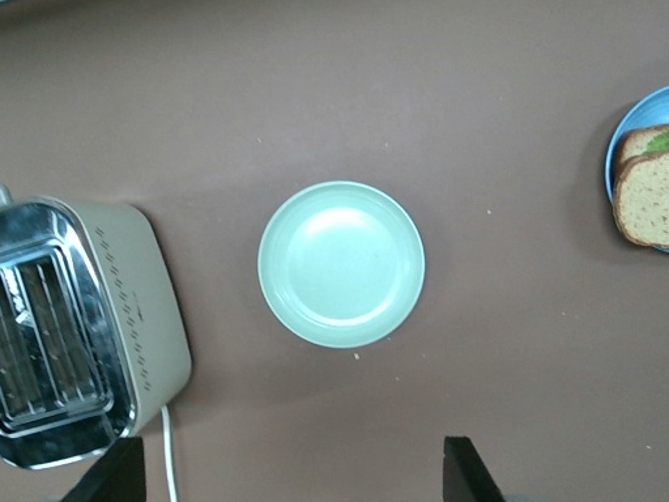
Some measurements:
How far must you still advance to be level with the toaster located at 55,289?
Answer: 327 millimeters
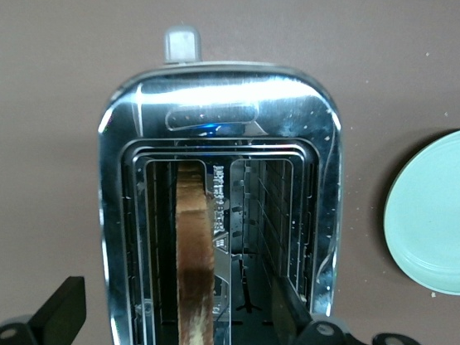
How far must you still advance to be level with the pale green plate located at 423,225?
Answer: 211 millimeters
